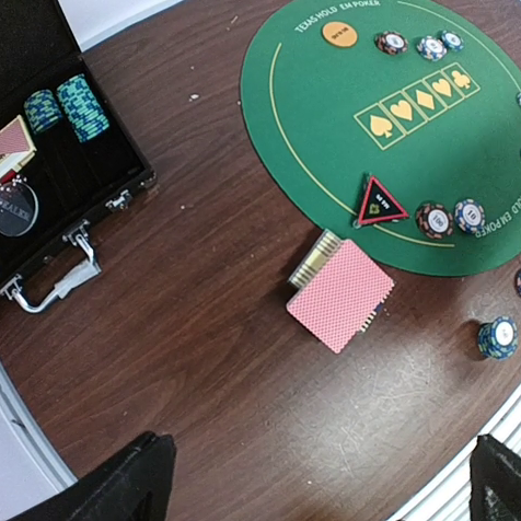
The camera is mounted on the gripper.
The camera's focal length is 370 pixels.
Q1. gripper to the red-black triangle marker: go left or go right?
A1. Right.

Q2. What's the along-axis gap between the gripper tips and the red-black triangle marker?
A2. 32.7cm.

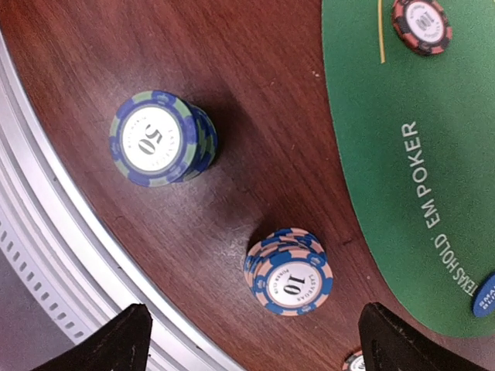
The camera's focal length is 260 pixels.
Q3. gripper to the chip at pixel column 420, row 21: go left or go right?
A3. Right.

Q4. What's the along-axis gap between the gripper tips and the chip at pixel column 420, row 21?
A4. 7.3cm.

